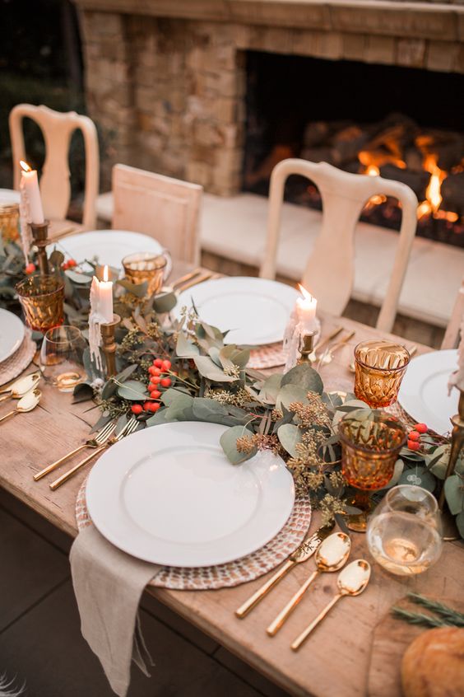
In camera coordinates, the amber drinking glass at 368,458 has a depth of 116.0 cm.
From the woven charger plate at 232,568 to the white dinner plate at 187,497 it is 12.0 cm.
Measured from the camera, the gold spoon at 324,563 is 115.6 cm away.
